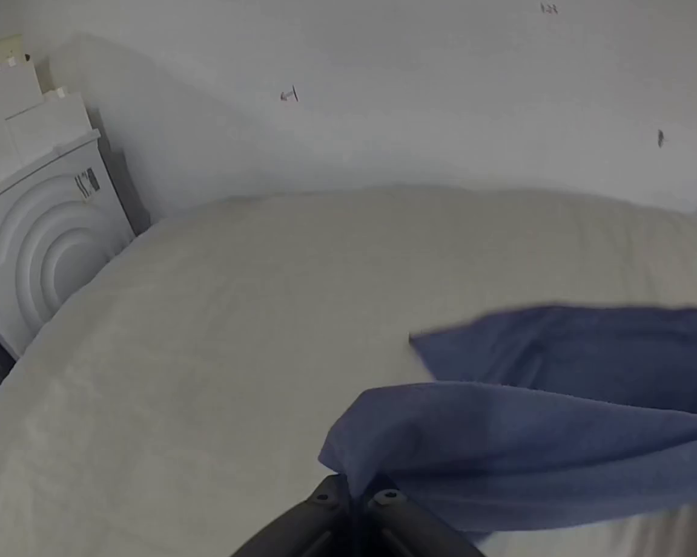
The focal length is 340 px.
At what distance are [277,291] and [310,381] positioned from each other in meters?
0.185

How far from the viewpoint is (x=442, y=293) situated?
439 millimetres

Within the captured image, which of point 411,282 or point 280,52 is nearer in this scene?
point 411,282

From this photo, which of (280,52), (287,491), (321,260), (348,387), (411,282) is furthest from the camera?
(280,52)

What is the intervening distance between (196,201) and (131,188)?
286 millimetres

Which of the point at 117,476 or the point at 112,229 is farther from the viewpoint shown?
the point at 112,229

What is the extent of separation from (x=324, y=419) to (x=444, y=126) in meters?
0.753

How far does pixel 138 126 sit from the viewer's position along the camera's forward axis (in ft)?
3.036

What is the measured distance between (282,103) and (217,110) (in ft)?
0.653

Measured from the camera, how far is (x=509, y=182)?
824 millimetres

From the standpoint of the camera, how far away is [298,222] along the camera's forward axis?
0.699 m

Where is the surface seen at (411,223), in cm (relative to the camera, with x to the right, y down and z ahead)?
(11.5, -10.3, 62.8)

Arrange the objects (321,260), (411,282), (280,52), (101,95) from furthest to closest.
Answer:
(101,95)
(280,52)
(321,260)
(411,282)

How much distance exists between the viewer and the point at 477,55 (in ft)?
2.219

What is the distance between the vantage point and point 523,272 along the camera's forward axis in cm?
45.7

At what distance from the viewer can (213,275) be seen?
570mm

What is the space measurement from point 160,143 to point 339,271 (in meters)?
0.841

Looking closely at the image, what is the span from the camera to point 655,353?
286mm

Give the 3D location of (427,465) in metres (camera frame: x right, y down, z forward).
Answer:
(0.031, 0.073, 0.119)

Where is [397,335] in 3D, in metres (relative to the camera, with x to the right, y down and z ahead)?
(0.056, 0.065, 0.384)

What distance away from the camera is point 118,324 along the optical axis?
498 millimetres

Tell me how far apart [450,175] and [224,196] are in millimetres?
663

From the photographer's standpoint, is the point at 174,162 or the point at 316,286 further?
the point at 174,162
